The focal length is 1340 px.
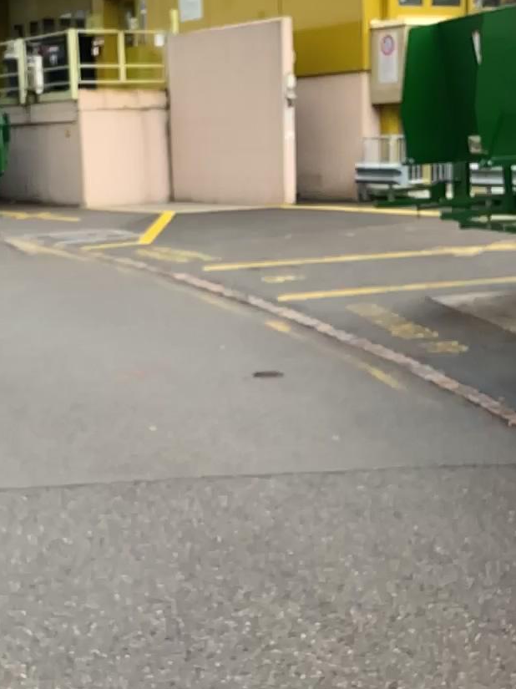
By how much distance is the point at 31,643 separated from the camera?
3.89 metres

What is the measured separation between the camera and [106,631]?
13.0 ft

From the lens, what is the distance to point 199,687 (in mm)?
3614

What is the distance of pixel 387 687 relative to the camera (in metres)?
3.64

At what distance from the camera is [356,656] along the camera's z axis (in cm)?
384
